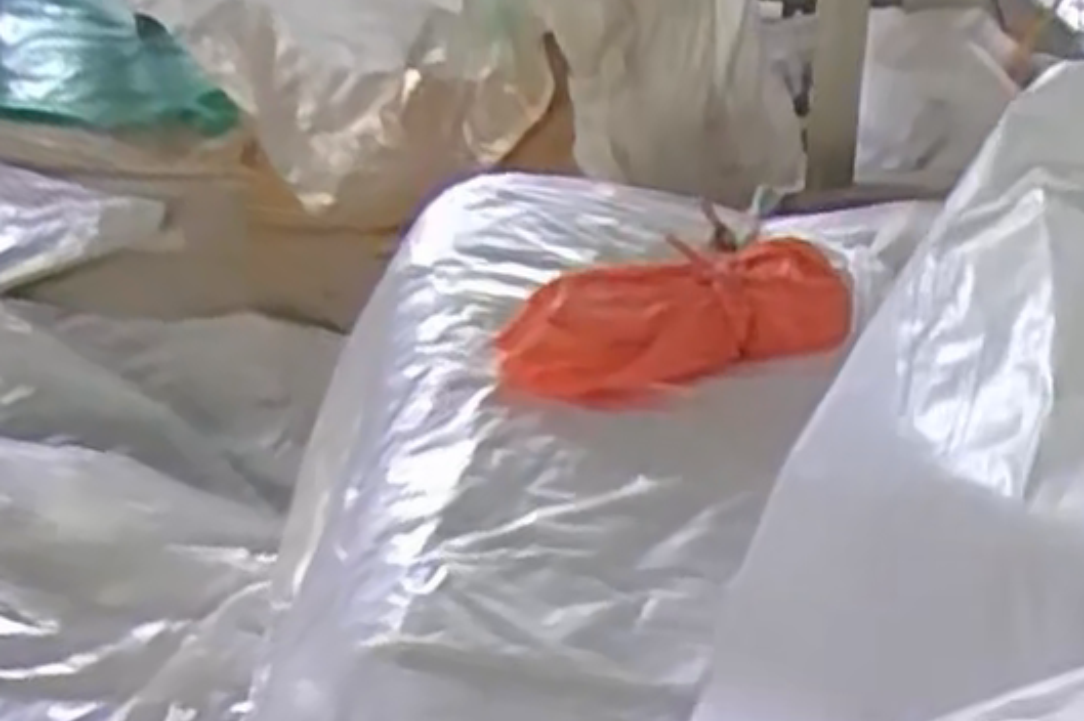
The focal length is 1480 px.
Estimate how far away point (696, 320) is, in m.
1.042
